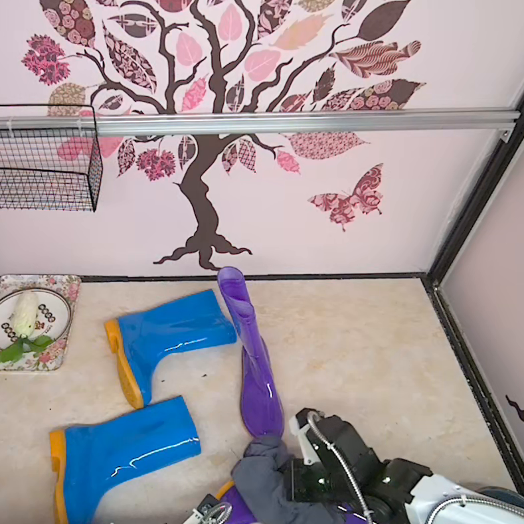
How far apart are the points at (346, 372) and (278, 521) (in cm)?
40.7
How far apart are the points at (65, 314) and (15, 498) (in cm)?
42.3
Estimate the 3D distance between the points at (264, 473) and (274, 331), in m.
0.42
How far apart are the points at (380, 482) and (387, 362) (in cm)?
49.7
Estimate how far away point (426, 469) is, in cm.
61.0
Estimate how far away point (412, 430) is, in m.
0.97
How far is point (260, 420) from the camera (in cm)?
94.5
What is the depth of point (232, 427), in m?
0.97
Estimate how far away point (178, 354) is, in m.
1.08
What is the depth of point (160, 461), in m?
0.89
